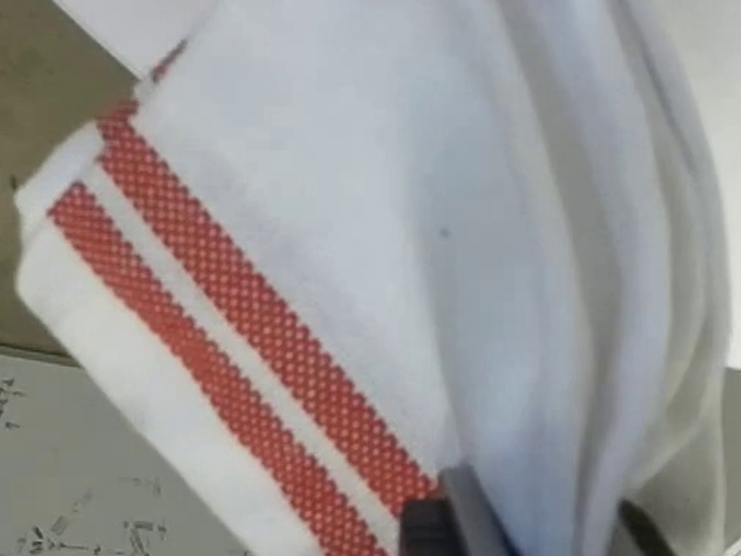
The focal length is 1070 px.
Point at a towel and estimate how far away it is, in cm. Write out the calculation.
Pixel: (371, 270)
Edges: (199, 27), (721, 498)
Span in the image = sqrt((721 - 199)^2 + (498 - 27)^2) = 703 px
Physical span ≈ 11.3 cm
Distance = focal length * physical span / span in the image = 1070 * 11.3 / 703 = 17.2 cm
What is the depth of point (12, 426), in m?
1.61
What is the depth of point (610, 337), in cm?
14.4
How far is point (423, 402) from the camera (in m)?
0.17
